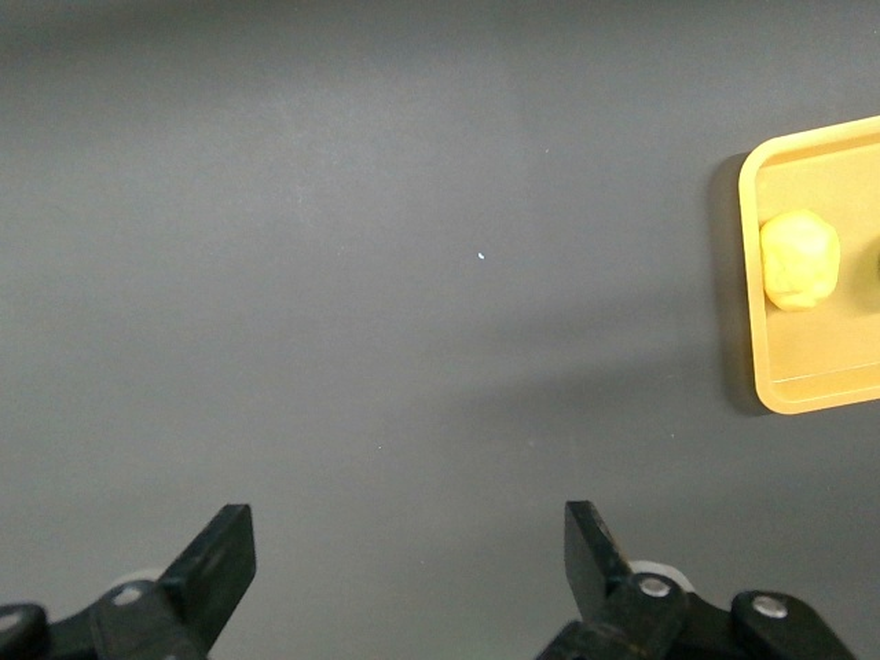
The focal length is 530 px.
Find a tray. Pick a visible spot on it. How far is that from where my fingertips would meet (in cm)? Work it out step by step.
Where the fingertips would meet: at (410, 537), depth ≈ 16.4 cm
Tray: at (817, 356), depth ≈ 52.9 cm
Ahead = object depth − fingertip depth = 52.9 − 16.4 = 36.5 cm
Right of the fingertips ≈ 38.4 cm
Down from the fingertips ≈ -4.1 cm
Straight-line distance = √(ahead² + right² + down²) = √(36.5² + 38.4² + (-4.1)²) = 53.1 cm
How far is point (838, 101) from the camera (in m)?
0.485
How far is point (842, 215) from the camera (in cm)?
50.1
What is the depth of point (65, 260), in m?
0.526
